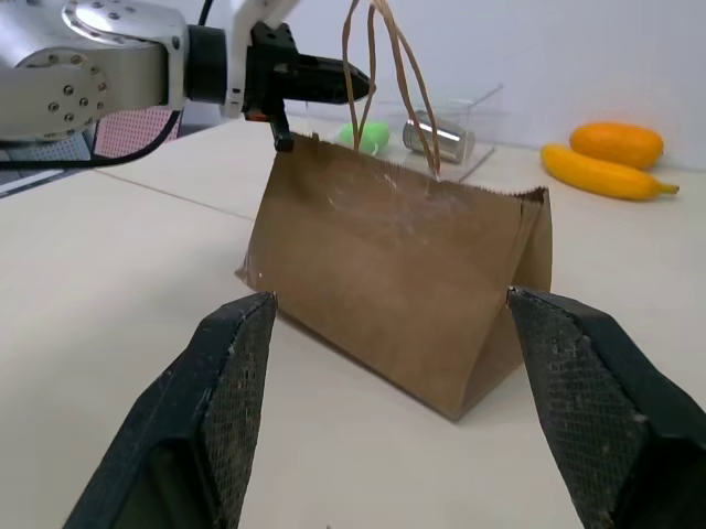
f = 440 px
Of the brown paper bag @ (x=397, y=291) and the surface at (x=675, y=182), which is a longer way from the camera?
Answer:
The surface at (x=675, y=182).
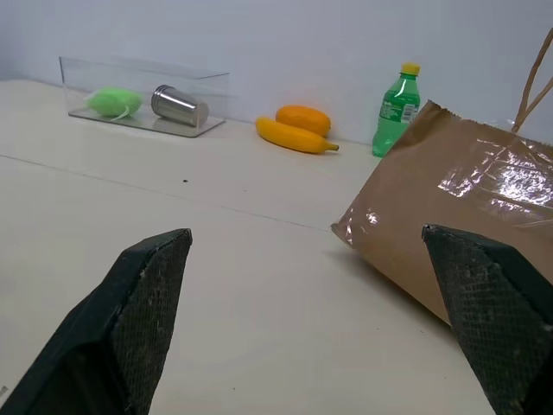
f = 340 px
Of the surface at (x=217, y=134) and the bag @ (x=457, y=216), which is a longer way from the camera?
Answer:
The surface at (x=217, y=134).
